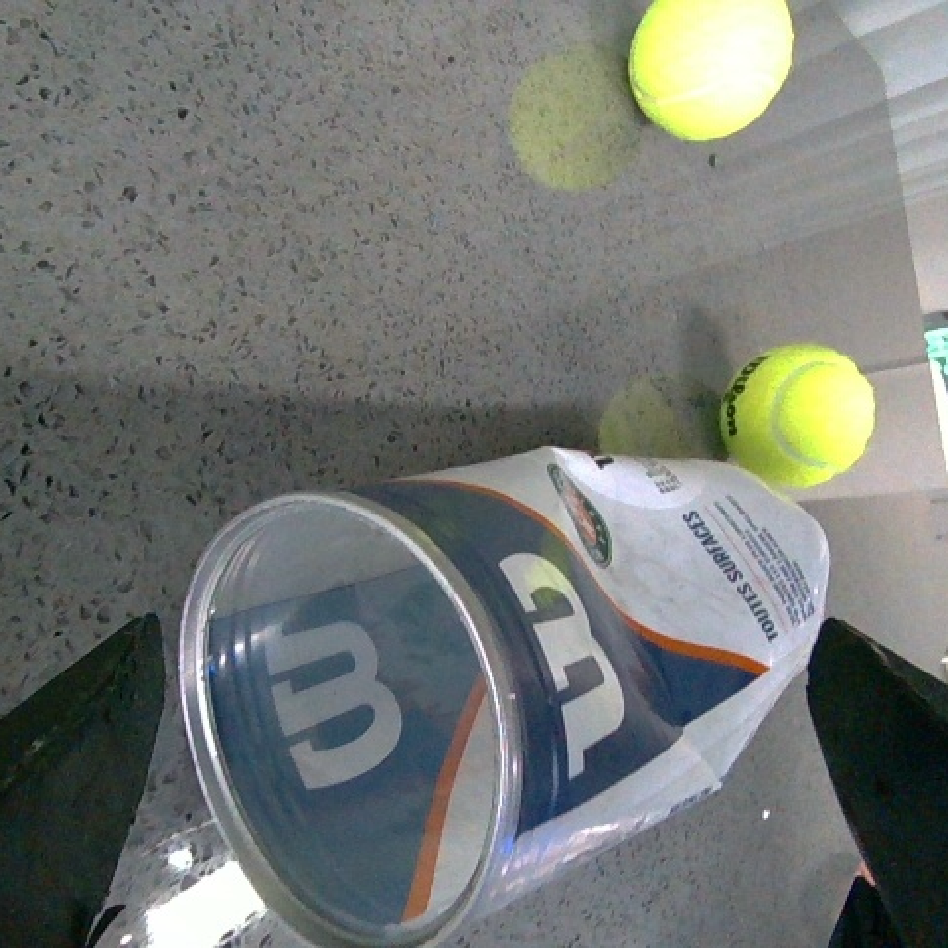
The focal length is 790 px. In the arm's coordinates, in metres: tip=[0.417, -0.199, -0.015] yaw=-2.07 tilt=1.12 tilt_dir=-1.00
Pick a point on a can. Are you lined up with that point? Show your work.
Can: at (546, 597)
Where the gripper would land if it went straight down: (168, 695)
Offset right in the image ≈ 0.032 m
Offset up in the image ≈ 0.015 m
Image right, in the arm's axes = (cos(yaw), sin(yaw)) = (cos(-2.07), sin(-2.07)) = (-0.479, -0.878)
Image up, in the arm's axes = (-sin(yaw), cos(yaw)) = (0.878, -0.479)
Move = offset right · image right + offset up · image up = 0.032 · (-0.479, -0.878) + 0.015 · (0.878, -0.479) = (-0.002, -0.035) m
New position = tip + move = (0.417, -0.199) + (-0.002, -0.035) = (0.415, -0.234) m
Distance to move = √((-0.002)² + (-0.035)²) = 0.035 m
Lined up (within 0.02 m)? 0.035 ≥ 0.02, so no
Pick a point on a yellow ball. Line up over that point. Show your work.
Yellow ball: at (711, 60)
Where the gripper would land if it went straight down: (168, 695)
Offset right in the image ≈ 0.167 m
Offset up in the image ≈ 0.263 m
Image right, in the arm's axes = (cos(yaw), sin(yaw)) = (cos(-2.07), sin(-2.07)) = (-0.479, -0.878)
Image up, in the arm's axes = (-sin(yaw), cos(yaw)) = (0.878, -0.479)
Move = offset right · image right + offset up · image up = 0.167 · (-0.479, -0.878) + 0.263 · (0.878, -0.479) = (0.151, -0.273) m
New position = tip + move = (0.417, -0.199) + (0.151, -0.273) = (0.568, -0.472) m
Distance to move = √(0.151² + (-0.273)²) = 0.312 m
Lined up to begin with (within 0.02 m)? 0.312 ≥ 0.02, so no
